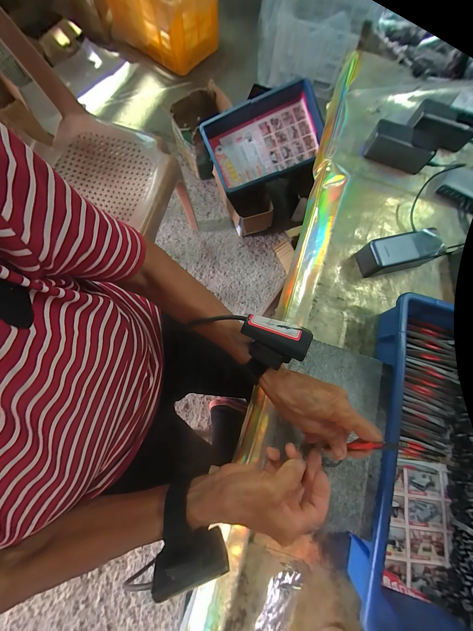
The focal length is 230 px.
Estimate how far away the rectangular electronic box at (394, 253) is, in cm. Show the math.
Edge pixels: (356, 262), (443, 243)
Actual span: about 15.9 cm
Span in pixels = sqrt((443 - 356)^2 + (262 - 243)^2) = 89 px
Distance from the camera = focal length * actual span / span in pixels = 230 * 15.9 / 89 = 41.1 cm
